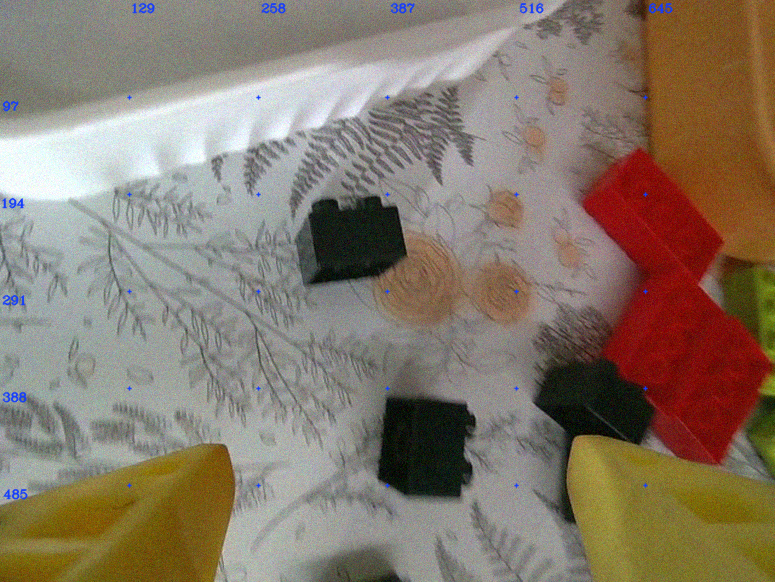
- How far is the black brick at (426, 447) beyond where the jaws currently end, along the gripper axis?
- around 4 cm
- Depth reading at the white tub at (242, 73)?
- around 12 cm
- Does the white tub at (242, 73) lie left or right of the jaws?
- left
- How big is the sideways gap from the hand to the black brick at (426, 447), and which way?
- right: 1 cm
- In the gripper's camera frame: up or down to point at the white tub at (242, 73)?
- up
